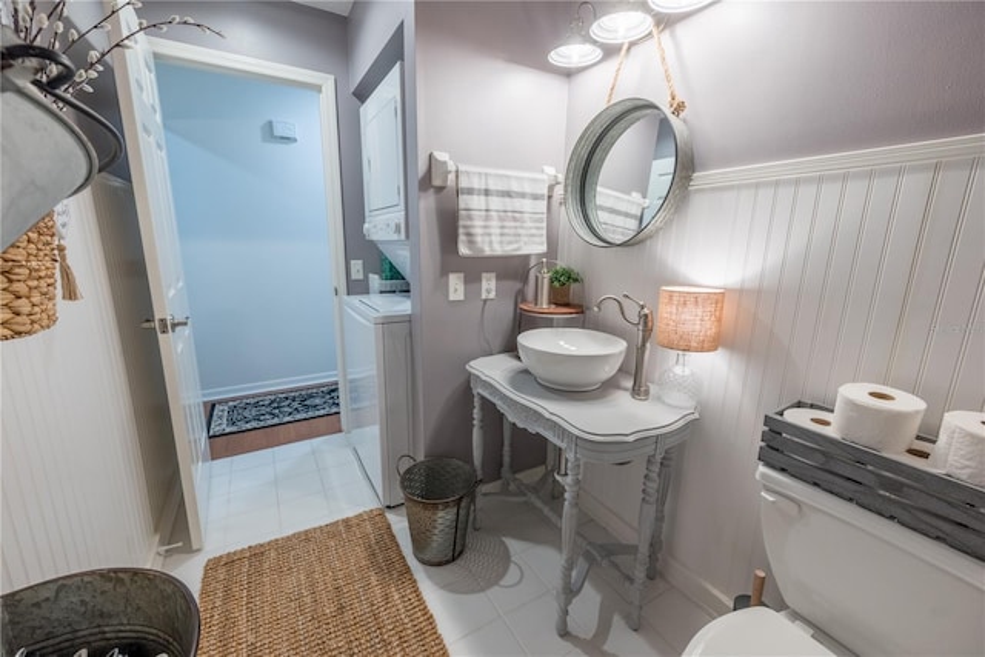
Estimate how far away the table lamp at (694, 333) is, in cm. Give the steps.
Endpoints: (692, 286), (682, 407)
Actual span ≈ 37.0 cm
Span in pixels = √((692 - 682)² + (407 - 286)²) = 121 px
Focal length ≈ 420 px
Distance from the camera = focal length · actual span / span in pixels = 420 · 37.0 / 121 = 128.4 cm
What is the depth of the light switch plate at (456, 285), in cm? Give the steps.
Endpoints: (456, 272), (456, 301)
Actual span ≈ 12.6 cm
Span in pixels = 301 - 272 = 29 px
Distance from the camera = focal length · actual span / span in pixels = 420 · 12.6 / 29 = 182.5 cm
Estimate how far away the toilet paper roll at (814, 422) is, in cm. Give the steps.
Endpoints: (782, 415), (837, 433)
Actual span ≈ 14.5 cm
Span in pixels = √((837 - 782)² + (433 - 415)²) = 58 px
Distance from the camera = focal length · actual span / span in pixels = 420 · 14.5 / 58 = 105.0 cm
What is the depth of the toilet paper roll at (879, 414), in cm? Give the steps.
Endpoints: (834, 405), (919, 429)
Actual span ≈ 18.8 cm
Span in pixels = √((919 - 834)² + (429 - 405)²) = 88 px
Distance from the camera = focal length · actual span / span in pixels = 420 · 18.8 / 88 = 89.7 cm
